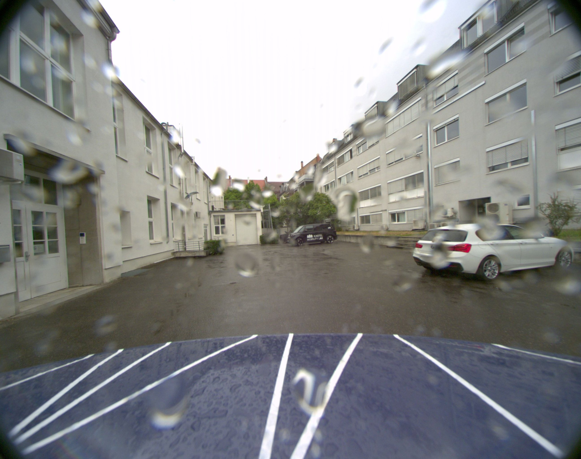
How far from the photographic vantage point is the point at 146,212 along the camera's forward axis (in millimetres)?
9948

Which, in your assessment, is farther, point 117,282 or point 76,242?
point 117,282

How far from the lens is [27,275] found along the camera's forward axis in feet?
16.5

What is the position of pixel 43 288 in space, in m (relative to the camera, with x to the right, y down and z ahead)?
(-6.57, 1.50, 5.41)

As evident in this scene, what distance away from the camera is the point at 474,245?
5.08 m

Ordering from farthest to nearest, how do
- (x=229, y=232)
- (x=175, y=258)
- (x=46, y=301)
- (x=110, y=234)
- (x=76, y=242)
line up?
(x=229, y=232) → (x=175, y=258) → (x=110, y=234) → (x=76, y=242) → (x=46, y=301)

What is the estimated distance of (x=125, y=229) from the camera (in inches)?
337

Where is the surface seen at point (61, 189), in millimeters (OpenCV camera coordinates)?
(-6669, -1215, 5903)

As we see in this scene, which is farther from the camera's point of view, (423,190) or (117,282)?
(423,190)

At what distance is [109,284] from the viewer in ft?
21.6

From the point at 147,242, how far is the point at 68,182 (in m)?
4.57

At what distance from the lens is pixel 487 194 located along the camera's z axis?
1291 centimetres

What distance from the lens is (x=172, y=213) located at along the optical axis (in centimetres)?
1399

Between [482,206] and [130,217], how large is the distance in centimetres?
2220

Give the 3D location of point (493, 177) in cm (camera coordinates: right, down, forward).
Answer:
(1249, -334, 1263)

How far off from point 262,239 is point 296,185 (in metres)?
28.8

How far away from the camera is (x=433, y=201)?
54.0ft

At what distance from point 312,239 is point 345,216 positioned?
43.3 ft

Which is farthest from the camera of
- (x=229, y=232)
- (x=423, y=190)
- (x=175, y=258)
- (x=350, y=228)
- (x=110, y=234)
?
(x=350, y=228)

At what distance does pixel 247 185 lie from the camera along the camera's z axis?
172 feet

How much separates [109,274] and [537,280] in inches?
489

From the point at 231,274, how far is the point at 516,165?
19807 mm

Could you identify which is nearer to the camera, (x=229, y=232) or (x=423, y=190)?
(x=423, y=190)
